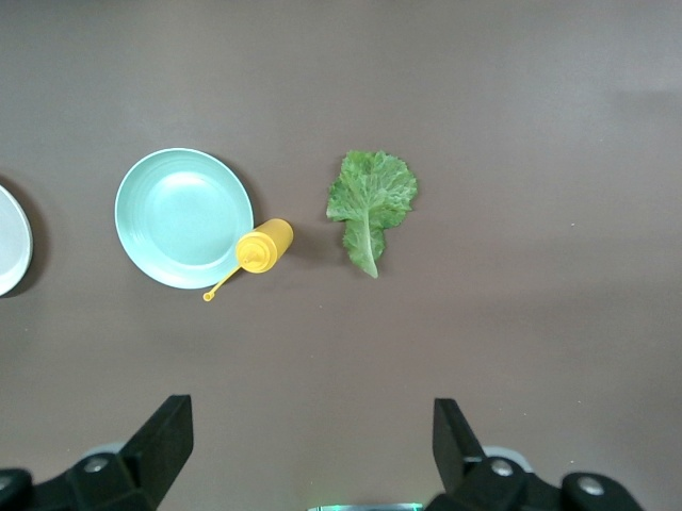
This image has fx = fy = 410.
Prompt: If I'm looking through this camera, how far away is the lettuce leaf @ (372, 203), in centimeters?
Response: It's roughly 56.8 centimeters from the lens.

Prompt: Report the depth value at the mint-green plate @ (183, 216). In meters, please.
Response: Approximately 0.597 meters.

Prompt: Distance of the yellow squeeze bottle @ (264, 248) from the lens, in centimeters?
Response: 45.5 centimeters or so.

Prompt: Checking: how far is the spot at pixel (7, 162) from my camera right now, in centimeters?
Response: I'd estimate 59.7 centimeters.

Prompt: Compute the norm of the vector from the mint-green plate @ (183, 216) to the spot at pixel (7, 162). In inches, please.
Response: Looks like 10.7 inches.

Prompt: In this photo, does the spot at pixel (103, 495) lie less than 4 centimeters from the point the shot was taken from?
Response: no

